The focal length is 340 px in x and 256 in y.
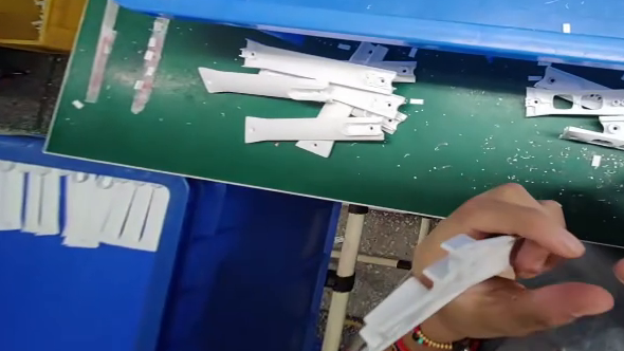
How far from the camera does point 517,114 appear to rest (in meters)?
0.191

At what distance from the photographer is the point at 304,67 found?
240mm

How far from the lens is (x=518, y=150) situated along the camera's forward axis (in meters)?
0.195

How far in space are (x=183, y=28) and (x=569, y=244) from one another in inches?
13.45

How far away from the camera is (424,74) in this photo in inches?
8.65

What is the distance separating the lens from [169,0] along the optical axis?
0.212m

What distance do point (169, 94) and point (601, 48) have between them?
31.8 centimetres

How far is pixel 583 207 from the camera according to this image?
18.2cm

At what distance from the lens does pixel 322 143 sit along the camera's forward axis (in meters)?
0.265

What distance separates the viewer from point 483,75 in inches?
7.79

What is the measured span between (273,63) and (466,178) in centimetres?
16.5

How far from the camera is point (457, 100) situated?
0.691 feet

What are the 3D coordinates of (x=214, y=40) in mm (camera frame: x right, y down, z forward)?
(-74, -140, 307)

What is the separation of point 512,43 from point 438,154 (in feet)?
0.388

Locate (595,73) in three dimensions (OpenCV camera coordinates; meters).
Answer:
(0.166, -0.079, 0.159)

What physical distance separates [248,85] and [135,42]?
0.421ft

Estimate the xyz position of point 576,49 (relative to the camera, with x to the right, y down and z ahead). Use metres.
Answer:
(0.103, -0.067, 0.108)
